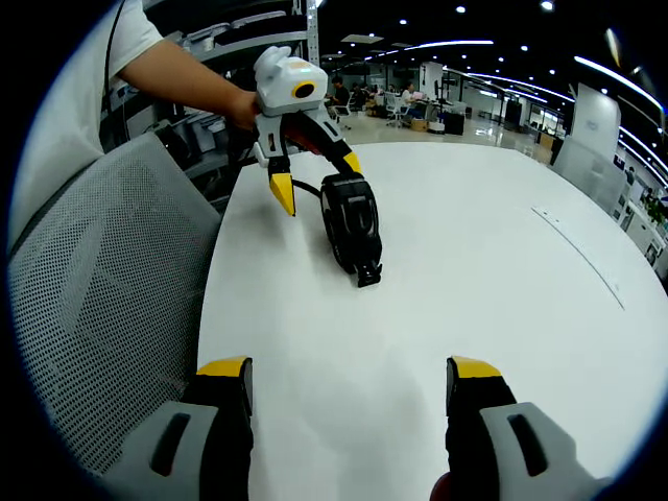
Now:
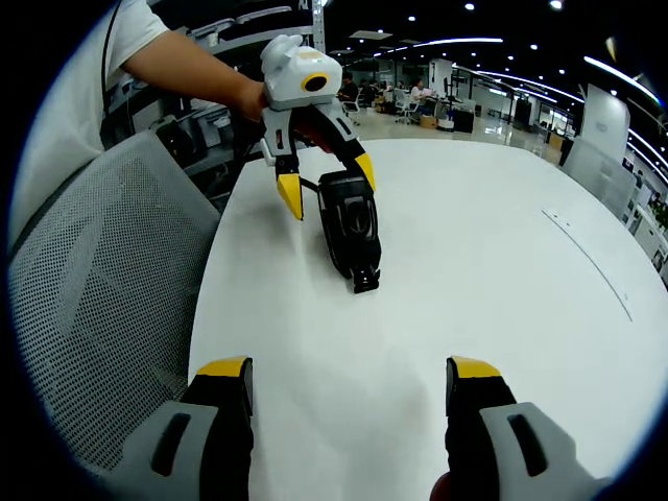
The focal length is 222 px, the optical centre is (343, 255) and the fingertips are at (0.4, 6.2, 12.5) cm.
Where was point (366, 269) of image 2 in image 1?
[368, 264]
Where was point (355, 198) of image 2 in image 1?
[358, 198]
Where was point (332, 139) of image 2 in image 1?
[320, 141]
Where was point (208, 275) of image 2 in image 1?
[212, 276]
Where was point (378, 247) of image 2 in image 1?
[379, 244]
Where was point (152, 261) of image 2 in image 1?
[155, 262]
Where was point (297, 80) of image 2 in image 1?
[288, 88]
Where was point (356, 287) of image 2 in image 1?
[359, 281]
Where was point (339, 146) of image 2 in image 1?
[328, 147]
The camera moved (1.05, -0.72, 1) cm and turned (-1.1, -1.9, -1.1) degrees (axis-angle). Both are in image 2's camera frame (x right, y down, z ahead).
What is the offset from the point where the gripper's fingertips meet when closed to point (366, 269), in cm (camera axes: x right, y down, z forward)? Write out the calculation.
In image 1: (368, 264)
Lens distortion: small
With the camera's turn undone = (368, 264) rotated by (1.1, 1.9, 1.1) degrees = (375, 260)
Parallax in x = 375 - 366 = 9 px, too small to triangulate
Depth ≈ 19.8 cm
Right of the camera = (x - centre x) × depth / focal length = (366 - 343) × 19.8 / 222 = 2.1 cm
Down from the camera = (y - centre y) × depth / focal length = (269 - 255) × 19.8 / 222 = 1.2 cm
Offset = (right, down, depth) - fingertips = (2.1, 1.2, 19.8) - (0.4, 6.2, 12.5) = (1.7, -5.0, 7.3) cm
Would the fingertips close on that exact spot? no
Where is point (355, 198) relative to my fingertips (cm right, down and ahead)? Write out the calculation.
In image 1: (358, 198)
Lens distortion: small
With the camera's turn undone = (358, 198) rotated by (1.1, 1.9, 1.1) degrees = (367, 194)
Parallax in x = 367 - 355 = 12 px
Pixels from centre = 367 - 343 = 24 px
Depth = (focal length × move right - pixels from centre × move ahead) / parallax = (222 × 1.05 - 24 × 1) / 12 = (233.1 - 24) / 12 = 209.1 / 12 = 17.4 cm
Right of the camera = (x - centre x) × depth / focal length = (355 - 343) × 17.4 / 222 = 0.9 cm
Down from the camera = (y - centre y) × depth / focal length = (198 - 255) × 17.4 / 222 = -4.5 cm
Offset = (right, down, depth) - fingertips = (0.9, -4.5, 17.4) - (0.4, 6.2, 12.5) = (0.5, -10.7, 4.9) cm
Would the fingertips close on that exact spot? no
